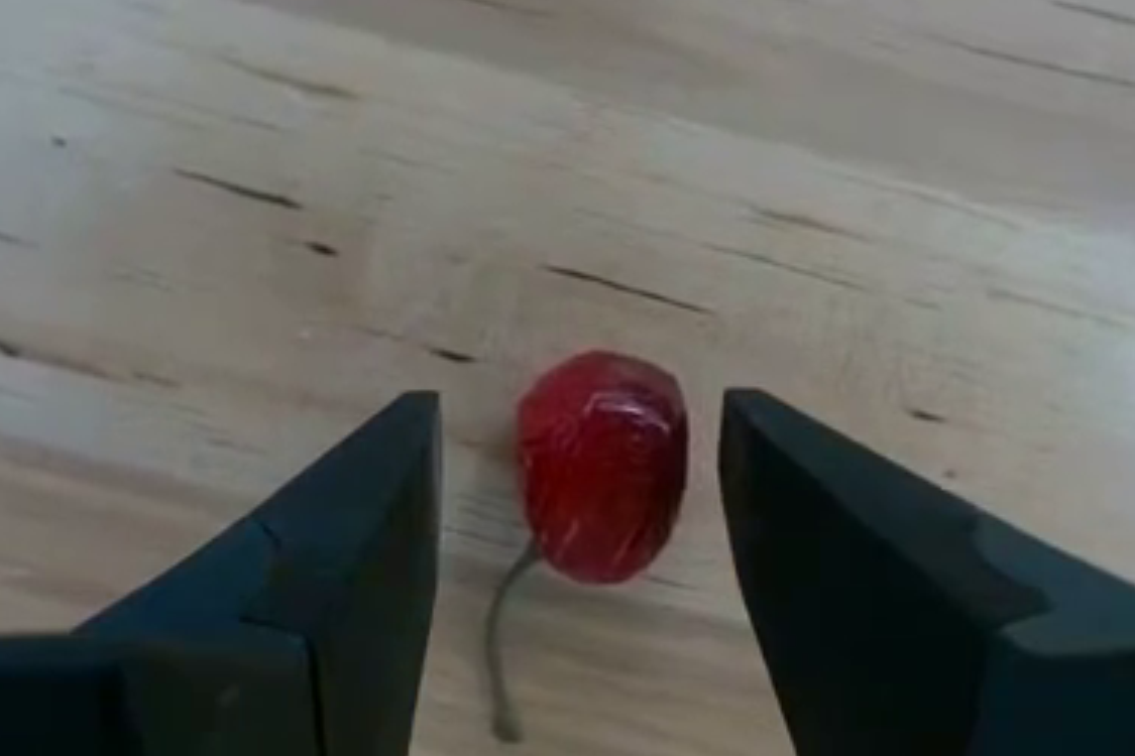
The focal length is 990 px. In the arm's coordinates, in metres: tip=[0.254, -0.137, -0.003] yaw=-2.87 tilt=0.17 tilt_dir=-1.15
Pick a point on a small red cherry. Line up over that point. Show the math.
Small red cherry: at (606, 467)
Where the gripper would land: (593, 432)
Gap right in the picture ≈ 0.001 m
Gap up in the picture ≈ -0.001 m
Picture right, in the arm's axes = (cos(yaw), sin(yaw)) = (cos(-2.87), sin(-2.87)) = (-0.963, -0.268)
Picture up, in the arm's axes = (-sin(yaw), cos(yaw)) = (0.268, -0.963)
Move = gap right × picture right + gap up × picture up = 0.001 × (-0.963, -0.268) + (-0.001) × (0.268, -0.963) = (-0.001, 0.001) m
Goal = tip + move = (0.254, -0.137) + (-0.001, 0.001) = (0.253, -0.136) m
Distance to move = √((-0.001)² + 0.001²) = 0.001 m
Lined up before the move (within 0.02 m)? 0.001 < 0.02, so yes
